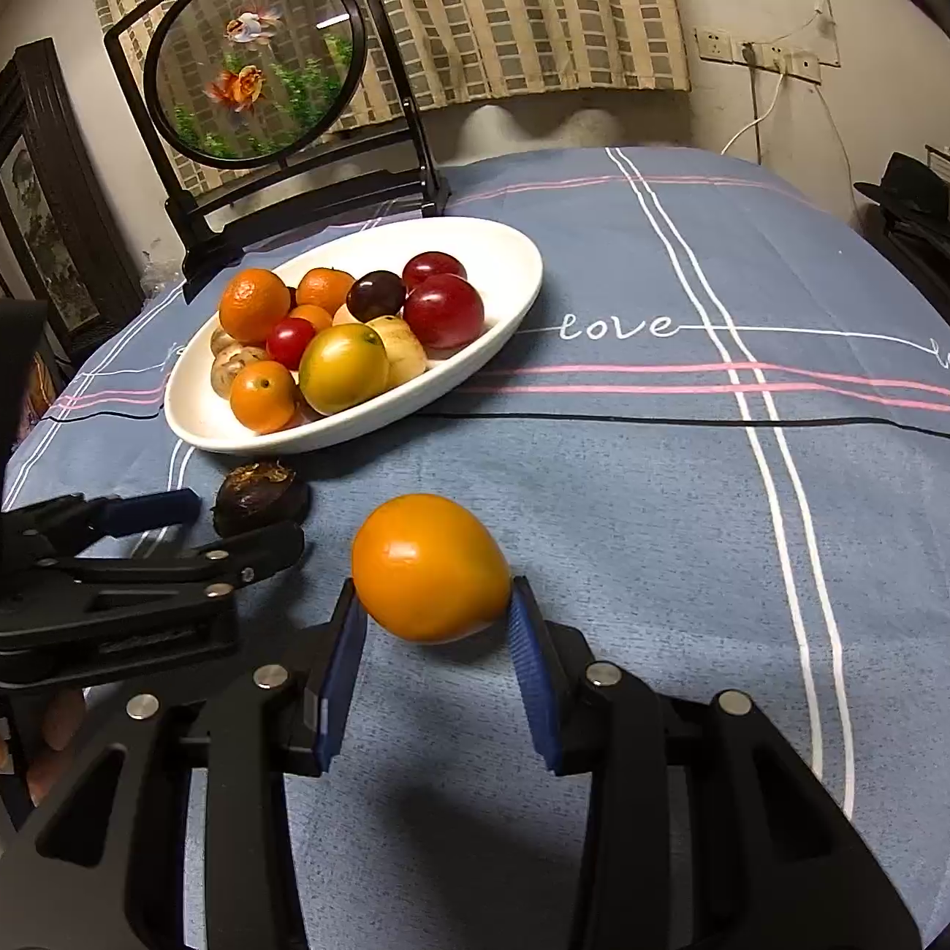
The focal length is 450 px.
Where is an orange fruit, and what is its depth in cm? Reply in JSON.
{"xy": [430, 572], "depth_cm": 9.8}
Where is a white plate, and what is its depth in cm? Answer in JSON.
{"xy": [503, 265], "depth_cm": 26.2}
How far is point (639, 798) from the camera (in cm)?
4.6
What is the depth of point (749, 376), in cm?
16.7
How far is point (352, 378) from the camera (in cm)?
17.1
